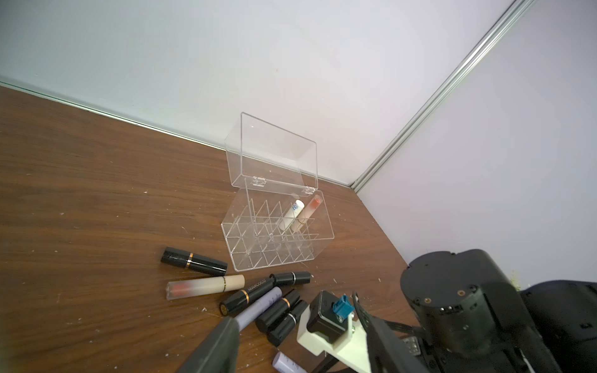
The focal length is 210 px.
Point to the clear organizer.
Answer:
[275,252]

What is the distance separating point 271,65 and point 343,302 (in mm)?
463

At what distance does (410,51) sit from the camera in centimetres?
60.4

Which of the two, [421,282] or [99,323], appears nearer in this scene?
[421,282]

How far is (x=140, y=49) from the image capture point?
38.2 cm

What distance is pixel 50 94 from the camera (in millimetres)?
367

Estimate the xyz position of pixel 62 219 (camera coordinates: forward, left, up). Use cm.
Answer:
(24.1, 26.9, -3.5)

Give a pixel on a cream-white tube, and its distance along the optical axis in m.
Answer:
(292, 216), 0.424 m

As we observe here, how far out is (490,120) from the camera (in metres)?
0.625

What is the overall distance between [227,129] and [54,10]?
0.293 metres

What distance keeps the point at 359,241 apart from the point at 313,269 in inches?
9.63

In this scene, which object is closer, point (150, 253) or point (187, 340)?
point (187, 340)

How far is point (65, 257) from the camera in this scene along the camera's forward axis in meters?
0.217

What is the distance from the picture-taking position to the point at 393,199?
78.9 centimetres

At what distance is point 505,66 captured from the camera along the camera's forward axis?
0.622 metres

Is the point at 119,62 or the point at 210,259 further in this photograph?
the point at 119,62

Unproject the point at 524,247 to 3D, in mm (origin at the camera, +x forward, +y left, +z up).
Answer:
(516, -566, -143)

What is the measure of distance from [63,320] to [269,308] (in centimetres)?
20.5

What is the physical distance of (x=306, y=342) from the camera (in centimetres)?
18.6
